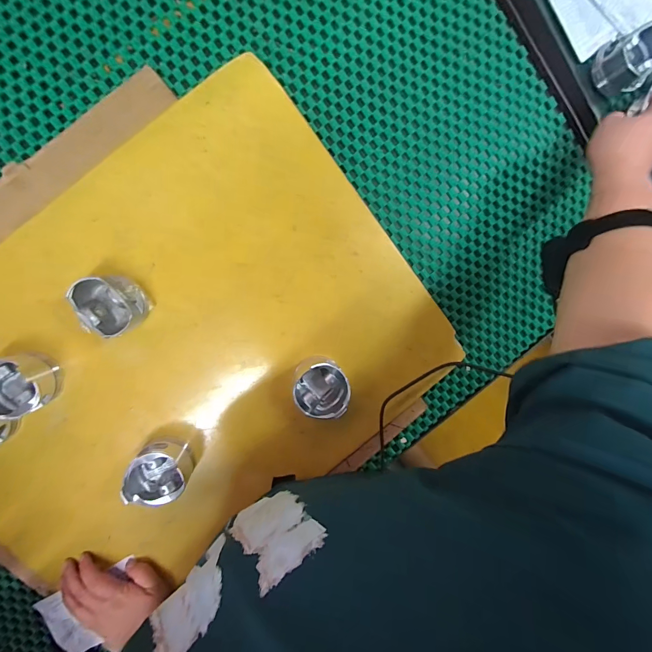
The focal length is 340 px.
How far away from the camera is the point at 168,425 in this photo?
0.463 meters

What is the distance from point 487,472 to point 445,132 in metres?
0.437

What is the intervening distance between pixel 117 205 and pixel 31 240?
10.1cm

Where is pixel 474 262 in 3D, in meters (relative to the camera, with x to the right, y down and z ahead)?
(0.215, -0.092, 0.495)

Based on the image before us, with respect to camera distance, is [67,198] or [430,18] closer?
[67,198]

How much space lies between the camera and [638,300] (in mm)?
289

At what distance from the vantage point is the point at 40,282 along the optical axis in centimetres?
40.2

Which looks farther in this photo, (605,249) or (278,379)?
(278,379)

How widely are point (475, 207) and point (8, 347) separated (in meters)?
0.639

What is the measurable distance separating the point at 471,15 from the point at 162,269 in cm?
52.3

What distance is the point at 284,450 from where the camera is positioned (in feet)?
1.573

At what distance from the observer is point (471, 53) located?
1.505 ft

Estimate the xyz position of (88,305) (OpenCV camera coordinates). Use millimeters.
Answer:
(-269, -23, 388)

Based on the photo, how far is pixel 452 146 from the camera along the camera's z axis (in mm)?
470

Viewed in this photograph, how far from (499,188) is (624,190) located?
0.164 metres

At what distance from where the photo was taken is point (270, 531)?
23.9 cm

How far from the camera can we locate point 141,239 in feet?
1.356

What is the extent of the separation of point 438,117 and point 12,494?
0.751 meters

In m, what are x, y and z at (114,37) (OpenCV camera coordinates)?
(-0.251, -0.342, 0.405)

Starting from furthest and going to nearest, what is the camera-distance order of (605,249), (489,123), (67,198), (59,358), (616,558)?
1. (489,123)
2. (59,358)
3. (67,198)
4. (605,249)
5. (616,558)

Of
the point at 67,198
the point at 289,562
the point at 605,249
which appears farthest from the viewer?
the point at 67,198

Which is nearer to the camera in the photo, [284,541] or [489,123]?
[284,541]

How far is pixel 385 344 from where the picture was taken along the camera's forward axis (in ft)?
1.568
